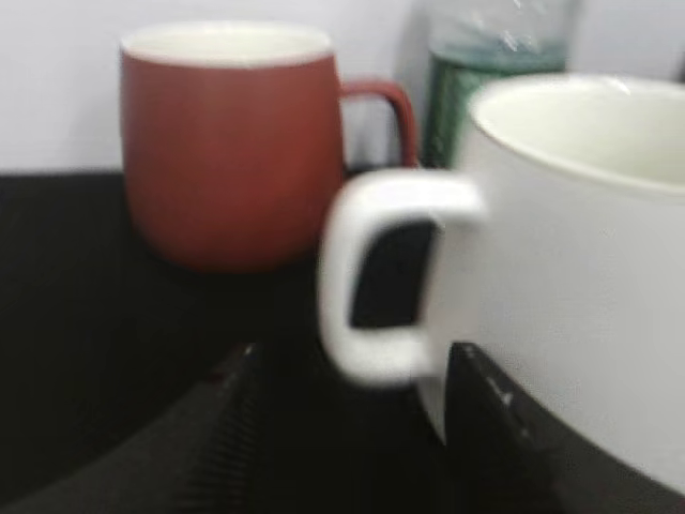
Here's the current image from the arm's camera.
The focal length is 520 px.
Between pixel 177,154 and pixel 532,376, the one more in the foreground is pixel 532,376.
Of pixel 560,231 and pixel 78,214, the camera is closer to pixel 560,231.
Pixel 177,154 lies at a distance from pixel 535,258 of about 12.4 centimeters.
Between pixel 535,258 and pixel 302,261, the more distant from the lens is pixel 302,261.
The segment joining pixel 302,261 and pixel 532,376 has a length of 11.6 centimeters.
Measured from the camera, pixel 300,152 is 18.6 centimeters away.
